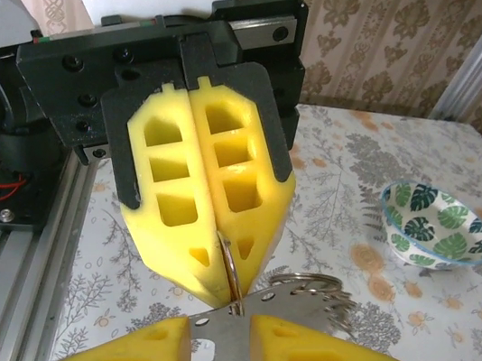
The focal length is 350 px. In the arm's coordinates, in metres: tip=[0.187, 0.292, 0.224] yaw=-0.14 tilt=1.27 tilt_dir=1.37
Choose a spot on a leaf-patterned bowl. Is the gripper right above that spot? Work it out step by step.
Leaf-patterned bowl: pixel (433, 231)
Going straight down, the gripper lands at: (214, 350)
Gap right in the image ≈ 0.311 m
Gap up in the image ≈ 0.246 m
Image right, in the arm's axes = (cos(yaw), sin(yaw)) = (cos(-0.14), sin(-0.14)) = (0.990, -0.140)
Image up, in the arm's axes = (-sin(yaw), cos(yaw)) = (0.140, 0.990)
Move = gap right · image right + gap up · image up = 0.311 · (0.990, -0.140) + 0.246 · (0.140, 0.990) = (0.342, 0.200) m
New position = tip + move = (0.187, 0.292) + (0.342, 0.200) = (0.529, 0.492) m
Distance to move = √(0.342² + 0.200²) = 0.396 m
Lined up (within 0.02 m)? 0.396 ≥ 0.02, so no
